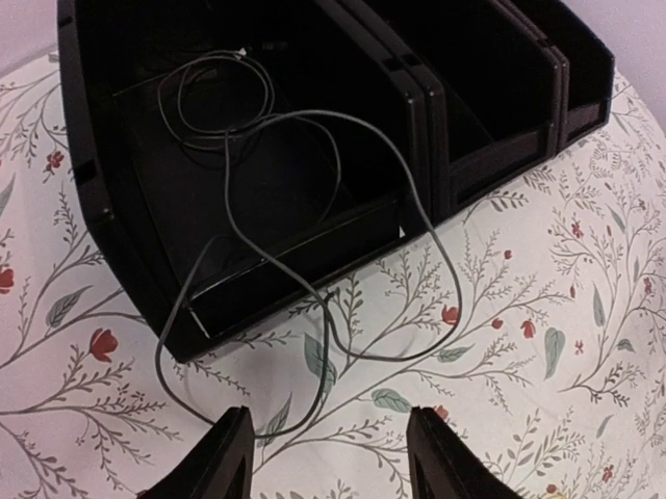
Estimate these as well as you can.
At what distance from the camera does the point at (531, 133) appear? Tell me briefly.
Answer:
The point at (531, 133) lies at roughly 177 mm from the camera.
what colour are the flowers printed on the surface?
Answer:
The printed flowers are red.
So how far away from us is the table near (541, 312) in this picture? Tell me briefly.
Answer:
The table near (541, 312) has a depth from the camera of 189 mm.
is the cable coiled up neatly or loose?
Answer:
loose, in messy loops
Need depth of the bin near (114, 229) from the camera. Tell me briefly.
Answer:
In camera coordinates, the bin near (114, 229) has a depth of 87 mm.
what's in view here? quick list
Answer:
bins, a cable, patterned surface, gripper fingers
